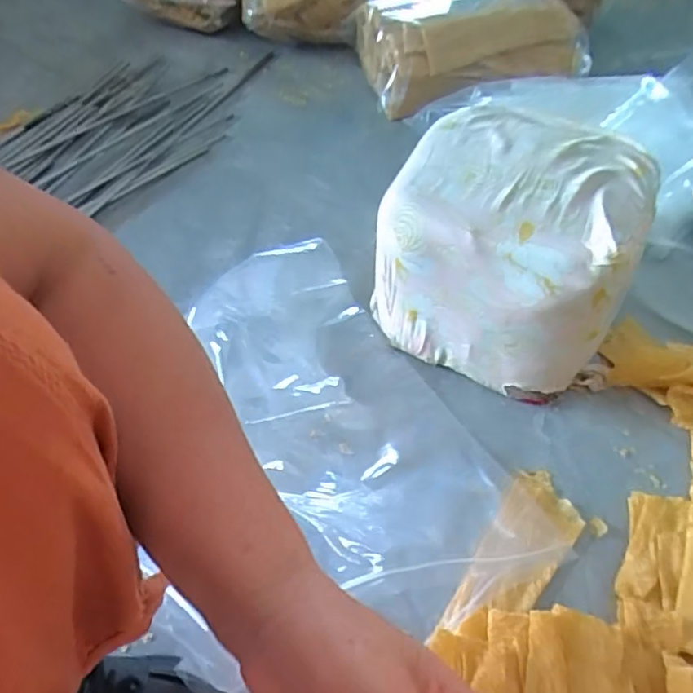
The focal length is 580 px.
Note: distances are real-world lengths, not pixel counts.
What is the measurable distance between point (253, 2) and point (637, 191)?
92.4 cm

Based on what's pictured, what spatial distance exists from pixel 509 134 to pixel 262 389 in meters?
0.424

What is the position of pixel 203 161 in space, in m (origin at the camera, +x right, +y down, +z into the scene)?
(-0.261, -0.337, 1.061)

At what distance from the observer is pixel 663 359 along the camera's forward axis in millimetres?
660

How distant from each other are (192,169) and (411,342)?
1.923 feet

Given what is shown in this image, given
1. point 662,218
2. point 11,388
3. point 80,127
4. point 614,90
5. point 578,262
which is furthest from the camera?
point 80,127

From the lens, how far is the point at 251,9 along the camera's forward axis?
1187mm

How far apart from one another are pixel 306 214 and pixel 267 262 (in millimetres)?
190

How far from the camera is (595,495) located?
62.0cm

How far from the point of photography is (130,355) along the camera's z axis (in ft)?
0.882

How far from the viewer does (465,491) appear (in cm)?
60.7

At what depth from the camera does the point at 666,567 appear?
0.555 metres

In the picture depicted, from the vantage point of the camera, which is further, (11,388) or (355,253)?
(355,253)

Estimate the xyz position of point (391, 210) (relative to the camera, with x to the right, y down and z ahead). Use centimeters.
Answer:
(4.7, -14.1, 60.2)

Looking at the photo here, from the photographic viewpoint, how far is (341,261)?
2.732ft

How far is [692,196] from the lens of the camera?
84.1 centimetres

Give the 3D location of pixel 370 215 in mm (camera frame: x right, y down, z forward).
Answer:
(39, -213, 943)

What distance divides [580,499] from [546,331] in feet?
0.608

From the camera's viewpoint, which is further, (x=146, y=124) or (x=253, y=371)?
(x=146, y=124)

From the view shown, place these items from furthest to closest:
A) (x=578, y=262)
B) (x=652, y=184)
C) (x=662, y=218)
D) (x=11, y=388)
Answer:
(x=662, y=218) > (x=652, y=184) > (x=578, y=262) > (x=11, y=388)

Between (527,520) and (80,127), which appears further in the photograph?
(80,127)

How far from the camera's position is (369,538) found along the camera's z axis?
1.606ft

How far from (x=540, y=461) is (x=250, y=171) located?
0.697 meters
